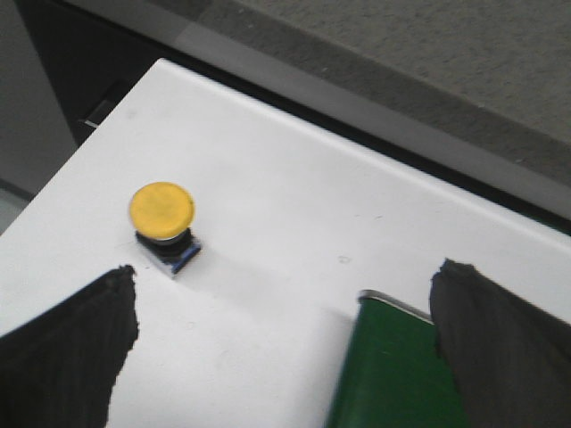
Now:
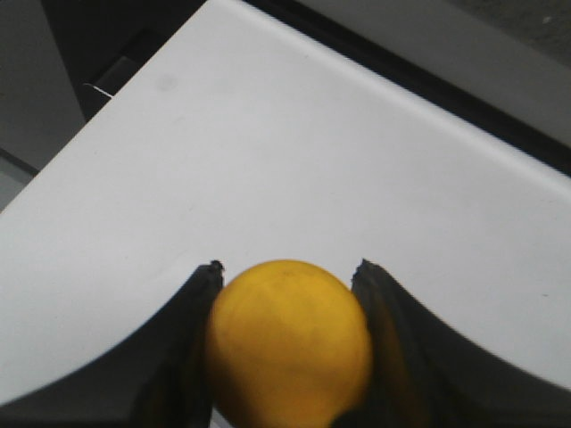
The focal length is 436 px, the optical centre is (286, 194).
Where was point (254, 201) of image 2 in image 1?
[182, 175]
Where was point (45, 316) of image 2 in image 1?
[72, 233]
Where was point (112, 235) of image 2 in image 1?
[104, 195]
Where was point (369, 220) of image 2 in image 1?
[247, 183]
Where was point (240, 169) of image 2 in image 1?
[174, 159]
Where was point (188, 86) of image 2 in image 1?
[144, 116]
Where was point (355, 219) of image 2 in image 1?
[239, 183]
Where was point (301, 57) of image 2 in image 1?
[211, 95]
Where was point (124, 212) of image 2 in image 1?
[110, 183]
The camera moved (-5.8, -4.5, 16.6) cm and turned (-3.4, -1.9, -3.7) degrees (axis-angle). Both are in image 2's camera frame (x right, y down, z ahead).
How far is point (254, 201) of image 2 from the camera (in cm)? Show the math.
In image 1: (182, 175)
Lens distortion: small
Without the rotation = (182, 175) rotated by (3.4, 1.9, 3.7) degrees = (199, 143)
Disparity in y = 143 - 201 = -58 px
Pixels from centre = 143 - 194 = -51 px
Depth = (focal length · move down - pixels from centre · move ahead) / disparity = (436 · (-4.5) - (-51) · 16.6) / (-58) = (-1962 - (-846.6)) / (-58) = -1115.4 / (-58) = 19.2 cm
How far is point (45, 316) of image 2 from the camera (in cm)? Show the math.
In image 1: (72, 233)
Lens distortion: small
Without the rotation = (72, 233) rotated by (3.4, 1.9, 3.7) degrees = (89, 193)
Disparity in y = 193 - 316 = -123 px
Pixels from centre = 193 - 194 = -1 px
Depth = (focal length · move down - pixels from centre · move ahead) / disparity = (436 · (-4.5) - (-1) · 16.6) / (-123) = (-1962 - (-16.6)) / (-123) = -1945.4 / (-123) = 15.8 cm
